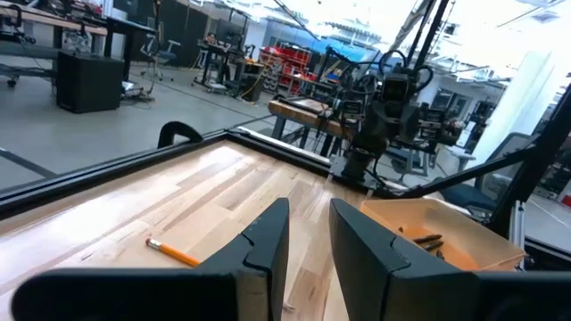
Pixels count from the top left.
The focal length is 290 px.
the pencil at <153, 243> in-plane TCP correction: left 17.2 centimeters; down 15.3 centimeters
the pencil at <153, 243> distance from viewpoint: 34.5 centimeters
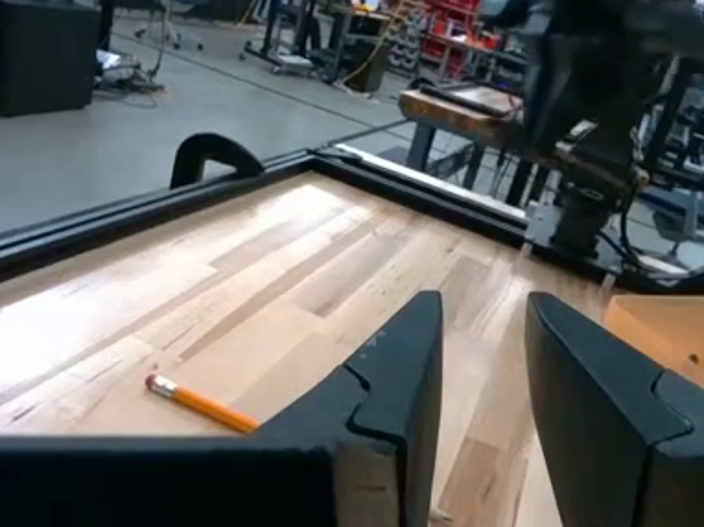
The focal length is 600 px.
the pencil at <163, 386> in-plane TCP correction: left 17.2 centimeters; down 15.3 centimeters
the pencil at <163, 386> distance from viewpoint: 34.5 centimeters
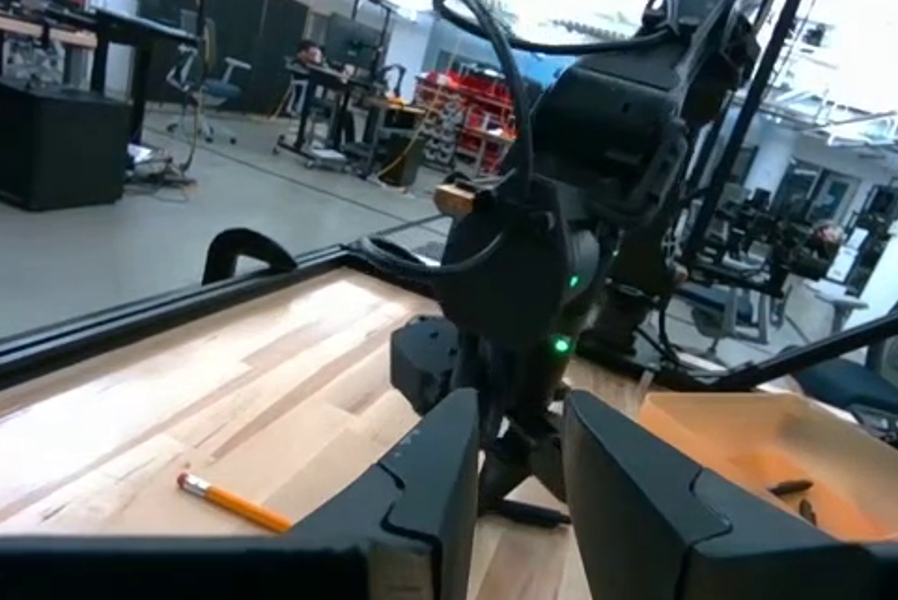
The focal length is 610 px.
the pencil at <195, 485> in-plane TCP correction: left 17.2 centimeters; down 15.3 centimeters
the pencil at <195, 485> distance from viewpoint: 34.5 centimeters
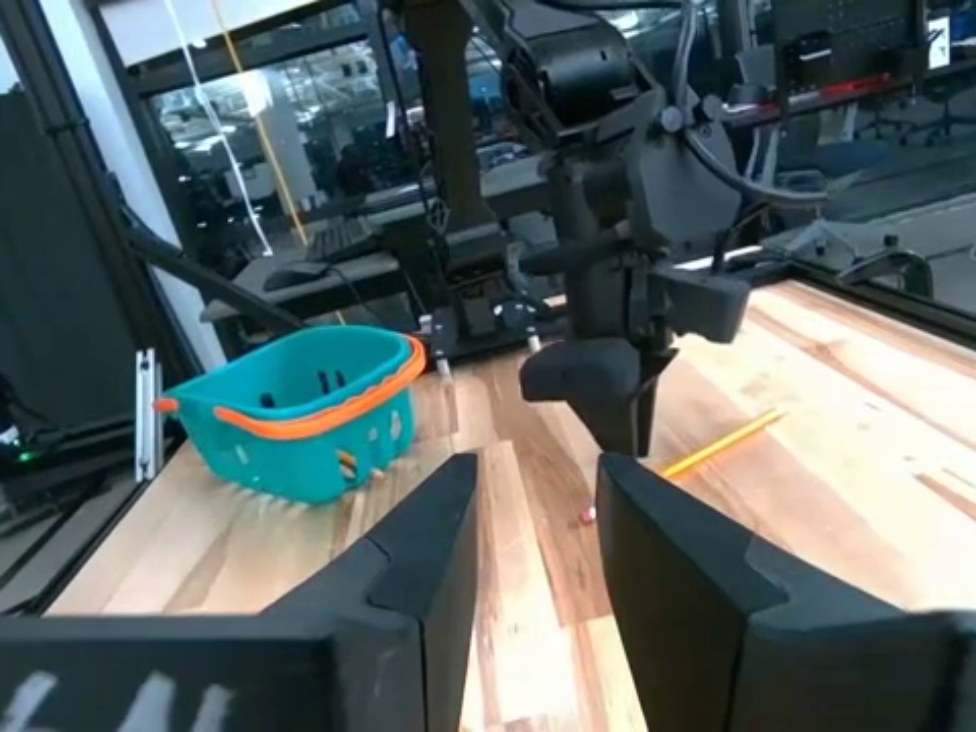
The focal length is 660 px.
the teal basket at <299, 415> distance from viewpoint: 46.4 centimeters
